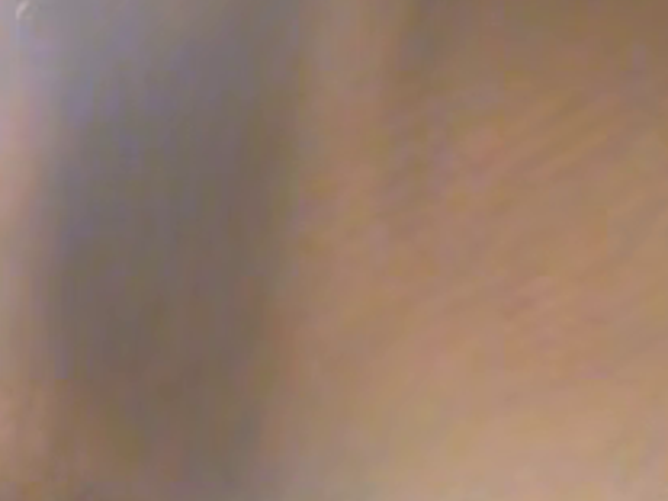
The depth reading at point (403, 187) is ten inches.
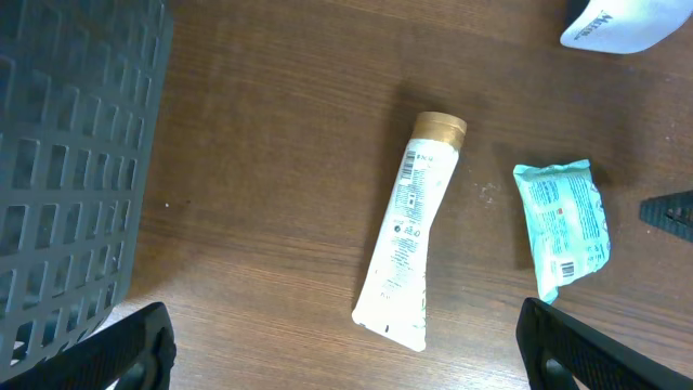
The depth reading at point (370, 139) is fourteen inches.
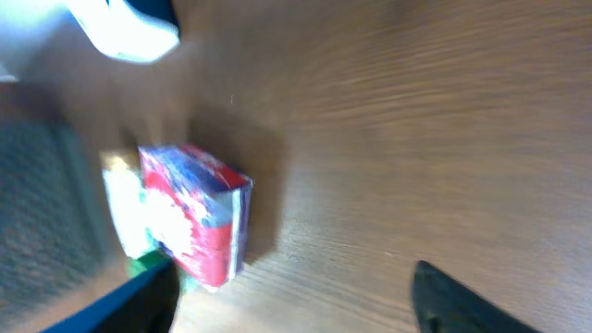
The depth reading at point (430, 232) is eight inches.
